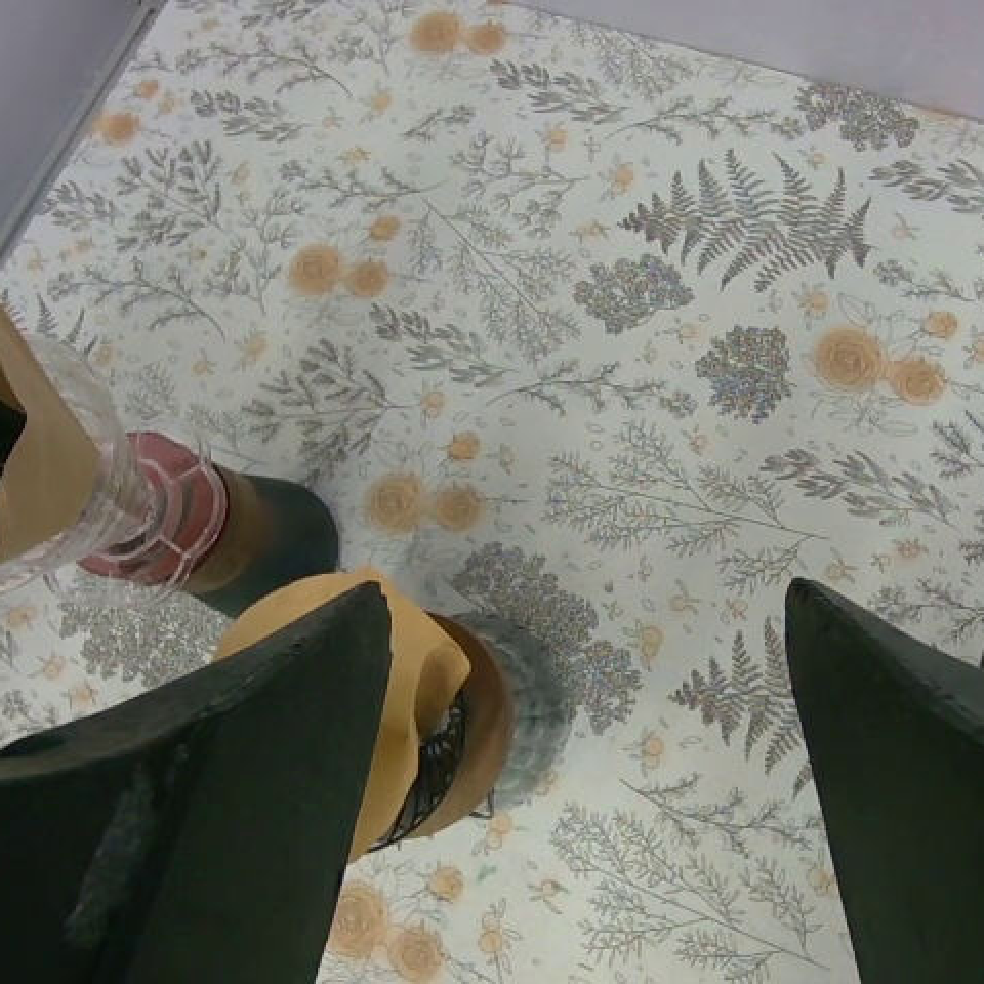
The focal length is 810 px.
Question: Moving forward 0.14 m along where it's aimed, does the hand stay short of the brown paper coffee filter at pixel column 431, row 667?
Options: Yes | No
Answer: No

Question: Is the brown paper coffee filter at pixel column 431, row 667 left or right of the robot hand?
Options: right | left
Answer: left

